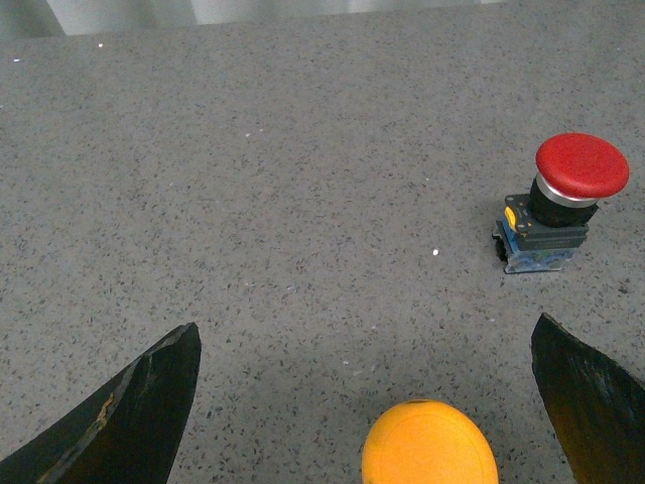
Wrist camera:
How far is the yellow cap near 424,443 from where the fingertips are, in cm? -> The yellow cap near 424,443 is 4.1 cm away.
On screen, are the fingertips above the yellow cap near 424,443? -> Yes.
